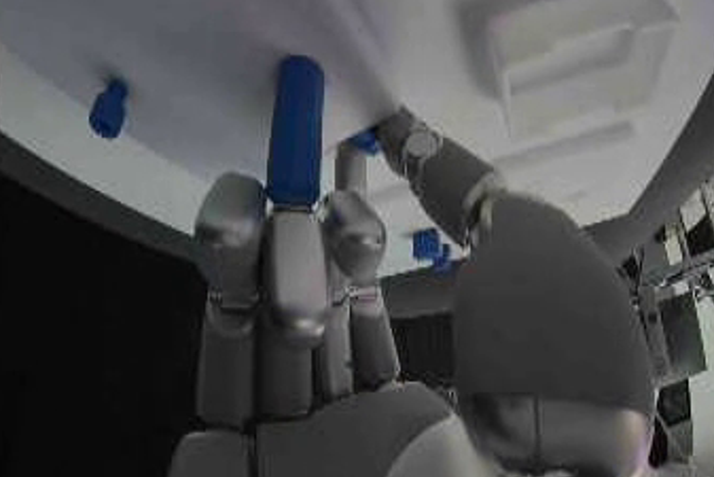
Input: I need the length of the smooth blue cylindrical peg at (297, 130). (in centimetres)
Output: 4.3 cm
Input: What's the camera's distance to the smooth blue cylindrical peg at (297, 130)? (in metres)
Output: 0.078 m
